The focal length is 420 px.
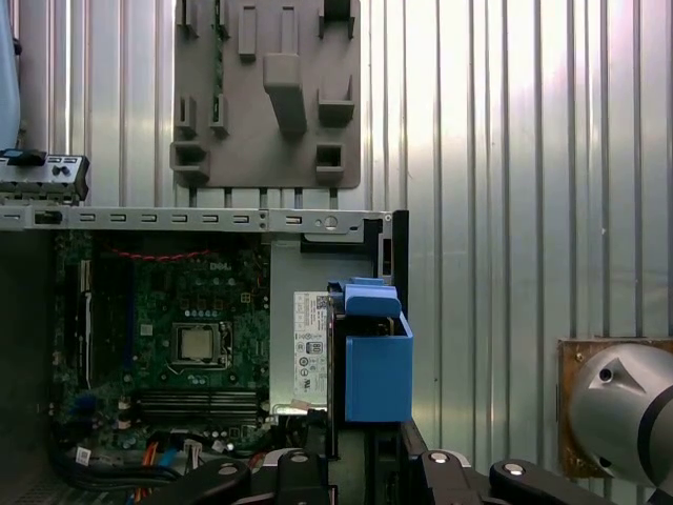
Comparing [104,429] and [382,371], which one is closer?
[382,371]

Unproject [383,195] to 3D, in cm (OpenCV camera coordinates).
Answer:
(5.3, -7.1, 47.4)

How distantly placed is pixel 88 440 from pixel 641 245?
65.8cm

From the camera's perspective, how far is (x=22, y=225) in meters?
0.292

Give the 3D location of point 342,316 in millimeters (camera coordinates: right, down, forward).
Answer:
(2, 18, 130)

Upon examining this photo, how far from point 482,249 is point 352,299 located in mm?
388

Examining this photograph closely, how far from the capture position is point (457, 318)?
47.7 centimetres

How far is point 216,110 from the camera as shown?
443 mm

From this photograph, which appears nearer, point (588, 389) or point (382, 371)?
point (382, 371)

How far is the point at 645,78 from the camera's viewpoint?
1.591 feet

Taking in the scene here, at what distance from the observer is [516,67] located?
48.0 cm

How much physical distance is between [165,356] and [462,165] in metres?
0.393

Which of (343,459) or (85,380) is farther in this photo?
(85,380)

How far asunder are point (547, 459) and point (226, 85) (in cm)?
56.2

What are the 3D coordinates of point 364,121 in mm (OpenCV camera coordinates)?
(31, -156, 474)

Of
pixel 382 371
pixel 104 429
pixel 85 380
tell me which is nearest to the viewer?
pixel 382 371

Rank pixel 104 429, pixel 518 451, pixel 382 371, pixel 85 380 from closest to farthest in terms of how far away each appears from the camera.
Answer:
pixel 382 371, pixel 85 380, pixel 104 429, pixel 518 451

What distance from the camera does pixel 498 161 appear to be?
47.9cm

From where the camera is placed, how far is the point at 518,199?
1.572ft

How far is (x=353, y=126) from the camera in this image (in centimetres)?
46.9

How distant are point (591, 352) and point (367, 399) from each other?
44.8 centimetres

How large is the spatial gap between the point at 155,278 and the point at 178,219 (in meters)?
0.179

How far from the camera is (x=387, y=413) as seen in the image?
4.82 inches
